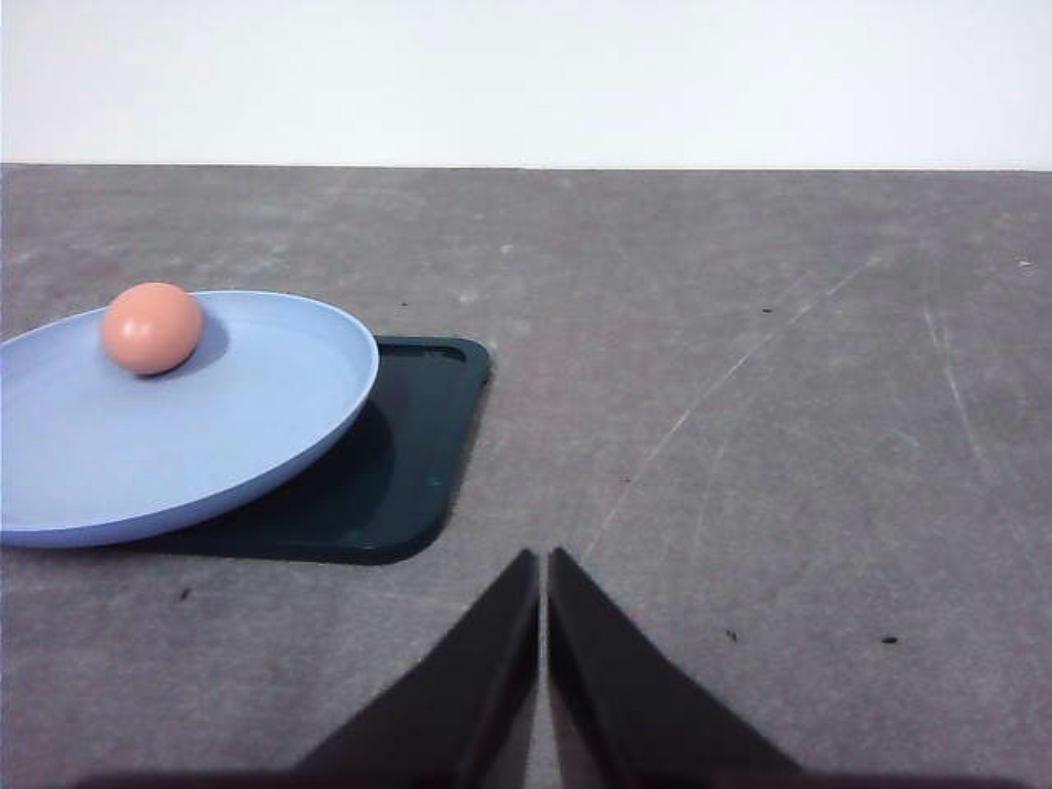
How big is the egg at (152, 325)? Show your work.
Physical span ≈ 4.8 cm
Endpoints: (152, 283), (152, 373)
Span in pixels = 373 - 283 = 90 px
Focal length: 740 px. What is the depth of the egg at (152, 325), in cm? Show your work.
Depth = focal length × physical span / span in pixels = 740 × 4.8 / 90 = 39.5 cm
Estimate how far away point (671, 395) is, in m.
0.380
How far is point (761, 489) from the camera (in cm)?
31.9
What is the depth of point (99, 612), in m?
0.268
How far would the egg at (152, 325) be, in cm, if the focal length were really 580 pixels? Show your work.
Depth = focal length × physical span / span in pixels = 580 × 4.8 / 90 = 30.9 cm
